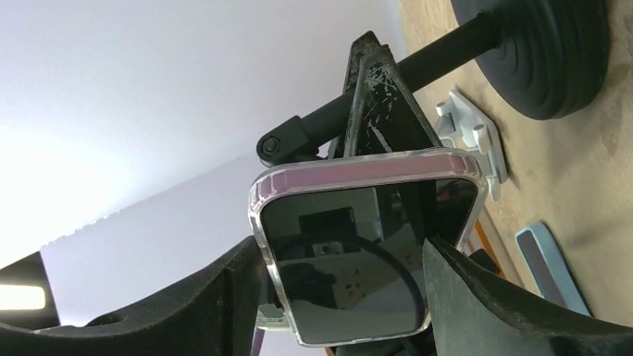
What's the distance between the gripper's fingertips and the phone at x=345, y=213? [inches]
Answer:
1 inch
